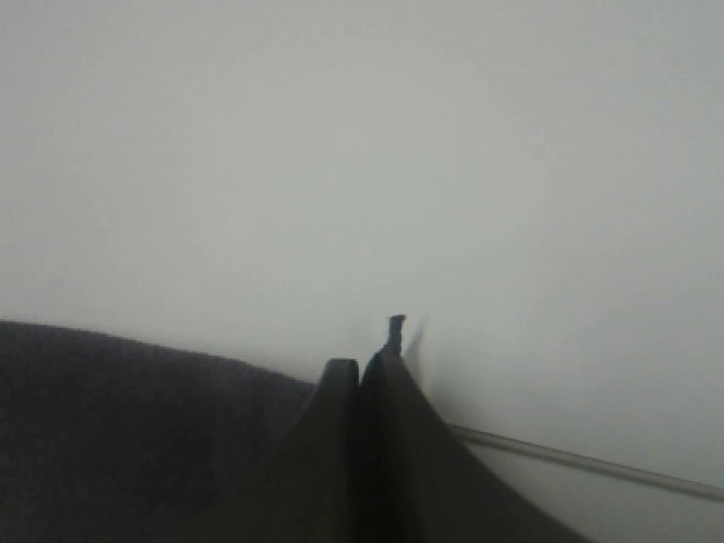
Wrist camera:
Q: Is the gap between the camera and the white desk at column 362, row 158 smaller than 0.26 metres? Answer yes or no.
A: yes
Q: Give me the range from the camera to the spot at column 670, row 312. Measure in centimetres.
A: 13
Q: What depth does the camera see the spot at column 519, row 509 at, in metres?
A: 0.07
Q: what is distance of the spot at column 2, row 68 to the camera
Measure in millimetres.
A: 257
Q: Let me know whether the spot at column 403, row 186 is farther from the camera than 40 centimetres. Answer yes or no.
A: no
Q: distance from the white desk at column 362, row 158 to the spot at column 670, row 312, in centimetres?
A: 10
